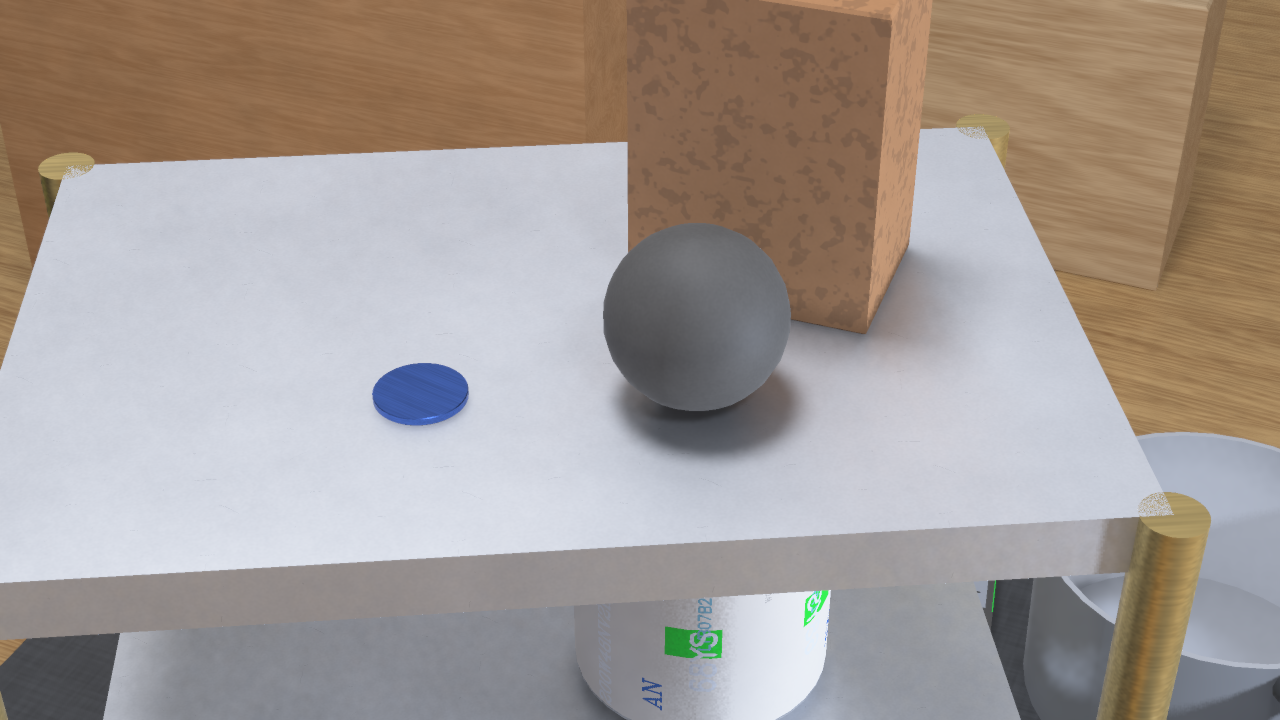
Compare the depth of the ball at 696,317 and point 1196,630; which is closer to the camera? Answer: The ball at 696,317.
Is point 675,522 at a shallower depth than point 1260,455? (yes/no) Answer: Yes.
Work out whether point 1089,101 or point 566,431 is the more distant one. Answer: Point 1089,101.
